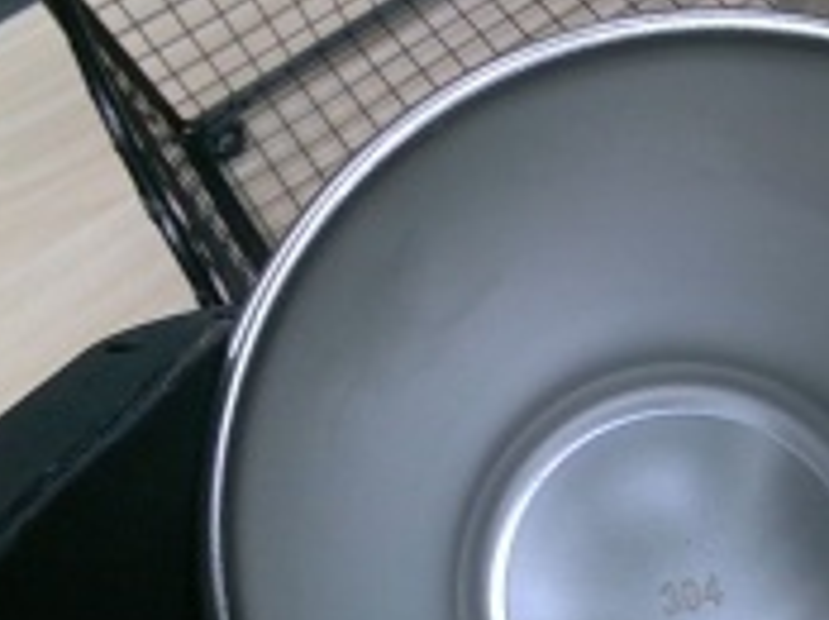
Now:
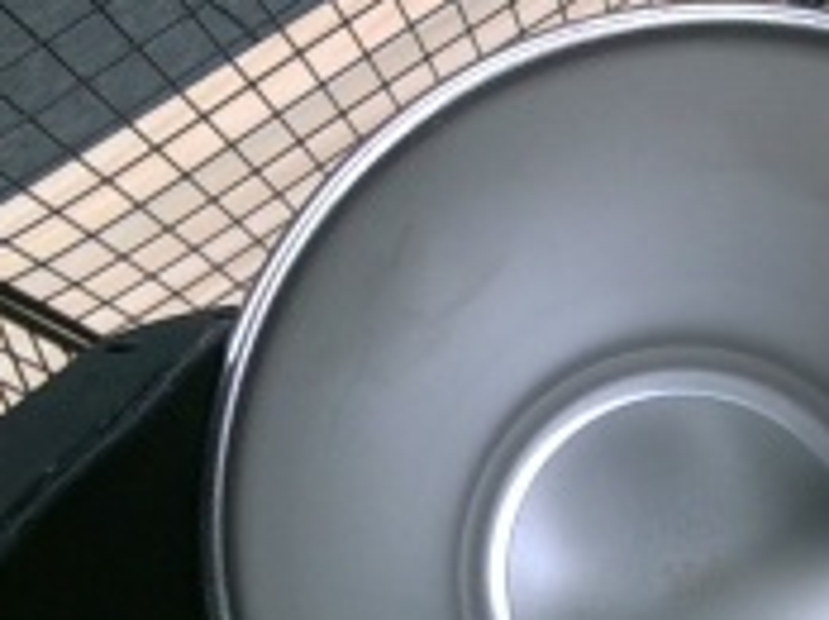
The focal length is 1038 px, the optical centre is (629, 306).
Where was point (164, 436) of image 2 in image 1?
on the gripper
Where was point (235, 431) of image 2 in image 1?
on the gripper
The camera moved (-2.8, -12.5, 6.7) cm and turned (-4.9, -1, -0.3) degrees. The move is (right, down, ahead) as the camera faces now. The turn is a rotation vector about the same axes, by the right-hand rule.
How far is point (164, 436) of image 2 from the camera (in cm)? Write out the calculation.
In image 1: it moves with the camera, so can't triangulate
Depth by eye ≈ 7.8 cm
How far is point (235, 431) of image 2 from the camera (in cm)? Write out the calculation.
In image 1: it moves with the camera, so can't triangulate
Depth by eye ≈ 8.6 cm
